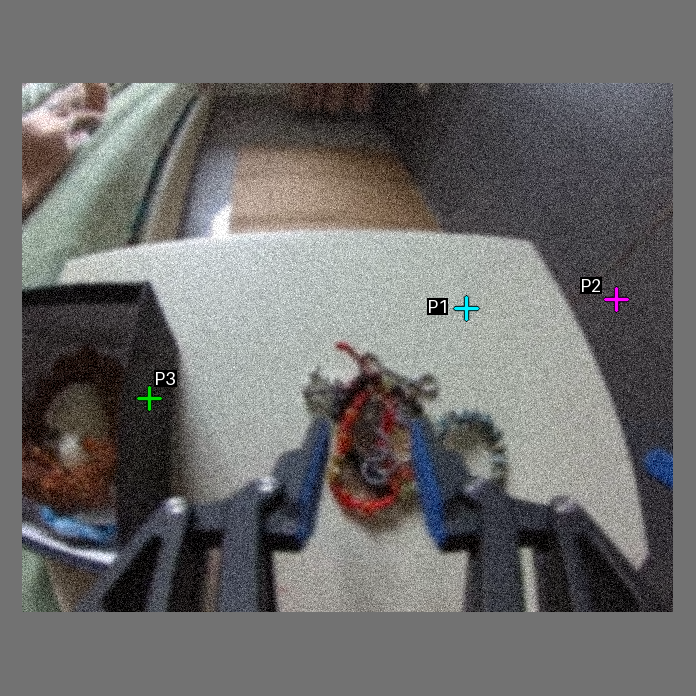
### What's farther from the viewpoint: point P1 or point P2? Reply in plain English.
The more distant is point P2.

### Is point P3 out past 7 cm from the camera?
yes

